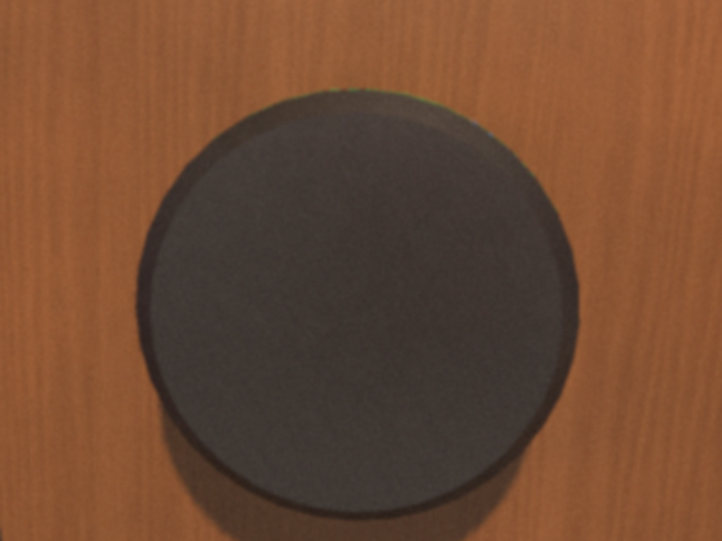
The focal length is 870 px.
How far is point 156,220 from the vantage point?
16.5 centimetres

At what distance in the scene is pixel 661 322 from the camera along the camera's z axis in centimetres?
19.6

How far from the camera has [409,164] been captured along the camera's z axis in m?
0.16

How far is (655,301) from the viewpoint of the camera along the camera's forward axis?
0.639 feet

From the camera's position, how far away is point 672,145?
0.19 meters

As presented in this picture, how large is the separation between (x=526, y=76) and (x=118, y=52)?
8.8 cm

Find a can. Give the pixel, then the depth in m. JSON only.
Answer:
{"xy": [357, 305], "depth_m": 0.163}

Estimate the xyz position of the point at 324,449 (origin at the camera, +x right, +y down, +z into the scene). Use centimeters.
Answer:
(-0.7, 3.4, 16.9)

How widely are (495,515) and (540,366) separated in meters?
0.06

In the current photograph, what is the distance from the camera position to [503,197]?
157mm

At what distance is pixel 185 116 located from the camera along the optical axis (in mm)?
193

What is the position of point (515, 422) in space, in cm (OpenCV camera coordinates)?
(2.9, 2.9, 16.6)

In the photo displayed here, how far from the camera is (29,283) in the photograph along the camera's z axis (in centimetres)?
20.3
